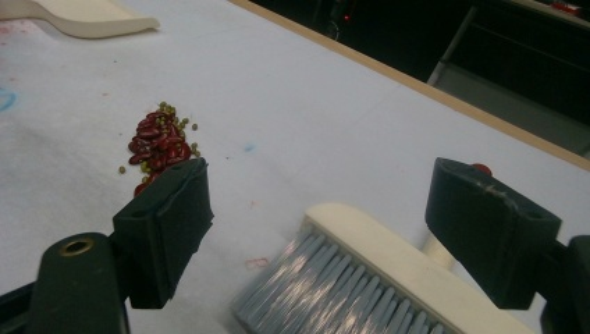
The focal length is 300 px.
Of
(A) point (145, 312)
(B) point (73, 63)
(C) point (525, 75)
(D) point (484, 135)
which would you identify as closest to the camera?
(A) point (145, 312)

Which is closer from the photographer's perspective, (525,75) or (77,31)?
(77,31)

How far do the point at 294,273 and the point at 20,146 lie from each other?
0.668ft

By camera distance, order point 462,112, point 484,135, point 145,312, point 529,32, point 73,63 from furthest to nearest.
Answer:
point 529,32
point 462,112
point 484,135
point 73,63
point 145,312

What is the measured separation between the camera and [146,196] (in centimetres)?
7.3

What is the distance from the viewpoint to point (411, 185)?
0.871 ft

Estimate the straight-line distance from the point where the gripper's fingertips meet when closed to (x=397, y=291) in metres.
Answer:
0.10

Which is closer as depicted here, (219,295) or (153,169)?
(219,295)

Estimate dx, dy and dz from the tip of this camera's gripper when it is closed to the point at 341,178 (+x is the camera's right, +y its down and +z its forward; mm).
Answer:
(30, 4, 140)

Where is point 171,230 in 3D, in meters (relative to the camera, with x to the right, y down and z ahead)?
(-0.029, 0.015, 0.072)

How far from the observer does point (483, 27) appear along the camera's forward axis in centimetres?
135.3

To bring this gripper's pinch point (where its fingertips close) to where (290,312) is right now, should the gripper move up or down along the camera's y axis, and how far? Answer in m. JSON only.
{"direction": "down", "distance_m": 0.066}

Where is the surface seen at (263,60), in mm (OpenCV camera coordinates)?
(-39, -135, 384)

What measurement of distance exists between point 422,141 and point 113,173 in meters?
0.29

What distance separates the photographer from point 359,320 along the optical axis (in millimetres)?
154

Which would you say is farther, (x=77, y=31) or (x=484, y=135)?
(x=484, y=135)

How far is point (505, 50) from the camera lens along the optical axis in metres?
1.35

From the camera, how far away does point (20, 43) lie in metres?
0.29

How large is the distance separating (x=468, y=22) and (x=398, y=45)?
361 mm

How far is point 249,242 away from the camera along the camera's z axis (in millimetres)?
190

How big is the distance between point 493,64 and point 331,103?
1435 mm

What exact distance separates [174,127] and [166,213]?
19.6 centimetres

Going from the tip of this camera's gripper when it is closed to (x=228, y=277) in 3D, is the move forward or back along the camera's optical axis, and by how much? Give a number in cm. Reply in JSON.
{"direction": "forward", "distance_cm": 5.8}

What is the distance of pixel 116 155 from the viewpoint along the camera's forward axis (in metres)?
0.22

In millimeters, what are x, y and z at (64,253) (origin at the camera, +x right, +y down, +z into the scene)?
(-46, 18, 60)

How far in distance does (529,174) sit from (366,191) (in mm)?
208

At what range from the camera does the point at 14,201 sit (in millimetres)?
175
